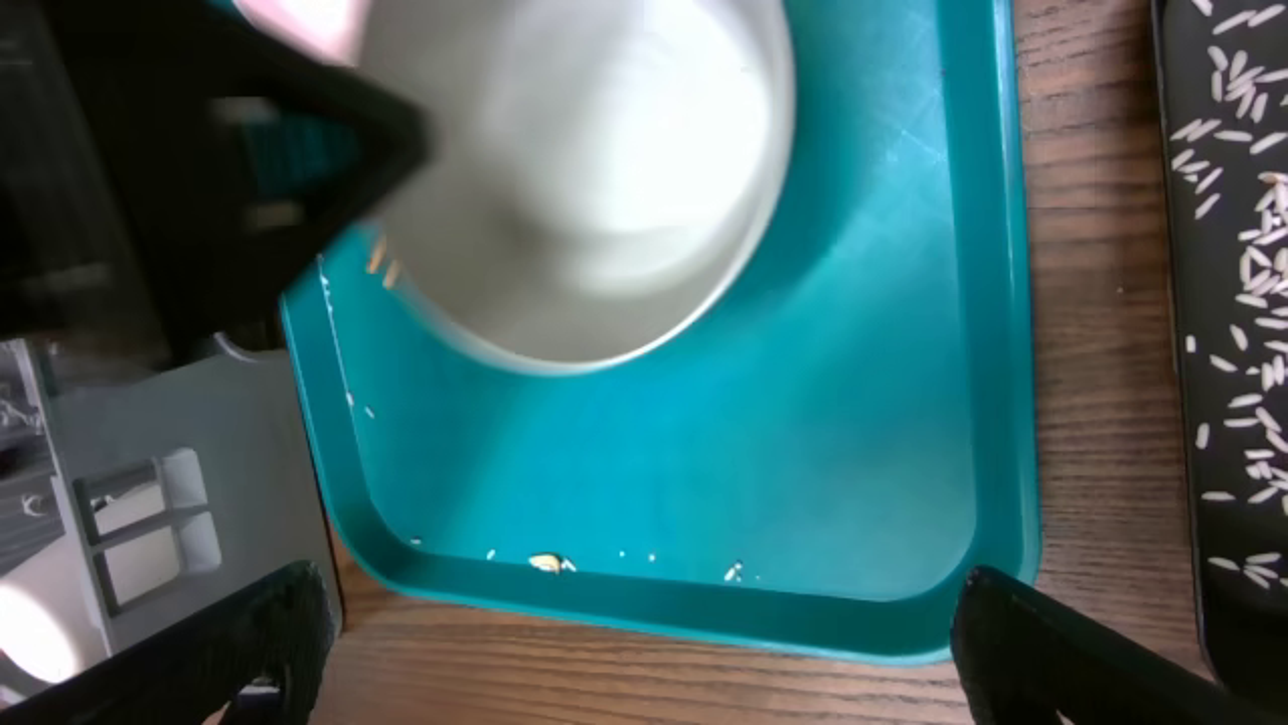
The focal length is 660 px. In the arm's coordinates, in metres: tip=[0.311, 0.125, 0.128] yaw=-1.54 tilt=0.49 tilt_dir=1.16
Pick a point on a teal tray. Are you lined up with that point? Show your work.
Teal tray: at (801, 446)
Where the gripper would land: (818, 385)
Error right in the image ≈ -0.005 m
Error up in the image ≈ -0.022 m
Image right, in the arm's axes = (cos(yaw), sin(yaw)) = (cos(-1.54), sin(-1.54)) = (0.031, -1.000)
Image up, in the arm's axes = (-sin(yaw), cos(yaw)) = (1.000, 0.031)
Move = error right × image right + error up × image up = -0.005 × (0.031, -1.000) + (-0.022) × (1.000, 0.031) = (-0.022, 0.004) m
Goal = tip + move = (0.311, 0.125) + (-0.022, 0.004) = (0.289, 0.129) m
Distance to move = √((-0.022)² + 0.004²) = 0.022 m
Lined up (within 0.02 m)? 0.022 ≥ 0.02, so no
